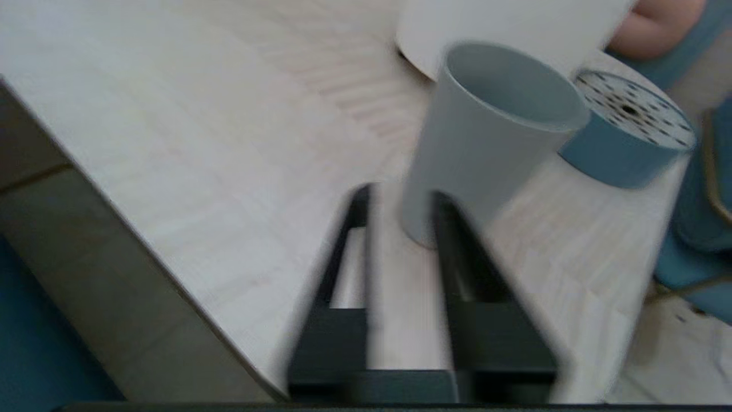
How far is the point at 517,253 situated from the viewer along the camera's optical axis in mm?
276

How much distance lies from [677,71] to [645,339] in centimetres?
85.5

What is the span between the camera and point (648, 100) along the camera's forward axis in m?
0.377

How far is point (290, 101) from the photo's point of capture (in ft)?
1.127

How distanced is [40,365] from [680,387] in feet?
5.208

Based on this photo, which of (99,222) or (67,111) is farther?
(99,222)

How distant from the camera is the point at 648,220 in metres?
0.336

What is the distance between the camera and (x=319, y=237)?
249 mm

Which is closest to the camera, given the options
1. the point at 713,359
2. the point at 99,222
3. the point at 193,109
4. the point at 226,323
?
the point at 226,323

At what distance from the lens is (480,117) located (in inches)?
7.00

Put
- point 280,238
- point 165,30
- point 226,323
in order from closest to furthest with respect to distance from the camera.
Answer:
point 226,323 < point 280,238 < point 165,30

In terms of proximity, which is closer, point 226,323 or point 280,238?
point 226,323

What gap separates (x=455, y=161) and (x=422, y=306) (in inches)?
3.57

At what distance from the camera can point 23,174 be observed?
1.066 metres

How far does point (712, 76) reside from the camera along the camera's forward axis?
1.001 m

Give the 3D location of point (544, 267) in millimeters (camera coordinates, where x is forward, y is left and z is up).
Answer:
(273, -131, -41)

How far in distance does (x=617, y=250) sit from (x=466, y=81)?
19.6 cm

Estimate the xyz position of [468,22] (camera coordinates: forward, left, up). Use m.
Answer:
(0.329, -0.091, 0.168)

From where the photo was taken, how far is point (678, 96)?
107.0 centimetres

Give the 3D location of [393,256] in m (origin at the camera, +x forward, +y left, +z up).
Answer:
(0.250, -0.018, -0.030)

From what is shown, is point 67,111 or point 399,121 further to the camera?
point 399,121

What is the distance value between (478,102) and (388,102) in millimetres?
212

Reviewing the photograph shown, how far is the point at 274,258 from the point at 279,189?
0.060 m
